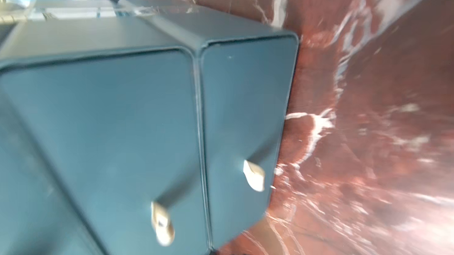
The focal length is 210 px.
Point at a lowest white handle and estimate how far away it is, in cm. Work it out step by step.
Pixel: (254, 175)
Edge pixels: (253, 188), (254, 163)
Apparent size = √((254 − 253)² + (188 − 163)²) = 25 px
Real size ≈ 1.9 cm
Depth = focal length × real size ÷ apparent size = 210 × 1.9 ÷ 25 = 16.0 cm
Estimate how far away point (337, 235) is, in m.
0.17
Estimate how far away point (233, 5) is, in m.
0.19
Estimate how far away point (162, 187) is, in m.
0.13
